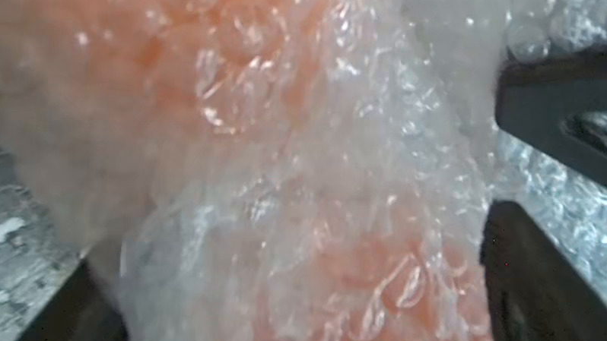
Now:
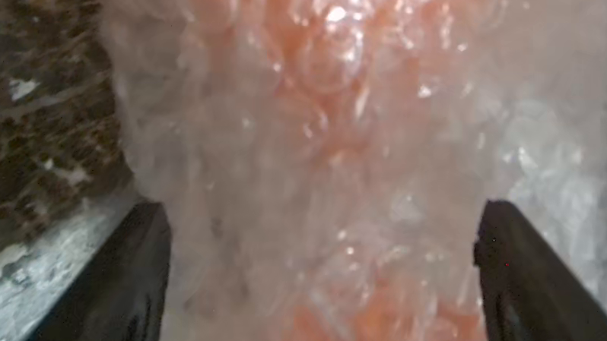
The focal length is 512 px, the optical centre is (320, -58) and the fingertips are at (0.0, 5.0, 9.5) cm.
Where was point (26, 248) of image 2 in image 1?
[23, 221]
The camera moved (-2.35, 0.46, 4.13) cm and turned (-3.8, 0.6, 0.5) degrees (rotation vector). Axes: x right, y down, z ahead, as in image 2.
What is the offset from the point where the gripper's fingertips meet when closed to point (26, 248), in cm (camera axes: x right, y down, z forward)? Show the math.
In image 1: (23, 221)
Lens distortion: small
With the camera's turn undone = (23, 221) rotated by (3.8, -0.6, -0.5) degrees = (28, 182)
Parallax in y = 182 - 248 = -66 px
Pixels from centre = 182 - (-58) = 240 px
Depth = (focal length · move down - pixels from centre · move ahead) / parallax = (512 · 0.46 - 240 · 4.13) / (-66) = (235.52 - 991.2) / (-66) = -755.68 / (-66) = 11.4 cm
Right of the camera ≈ -6.6 cm
Down from the camera ≈ 6.4 cm
Offset = (right, down, depth) - fingertips = (-6.6, 6.4, 11.4) - (0.0, 5.0, 9.5) = (-6.6, 1.4, 1.9) cm
Between the fingers? no
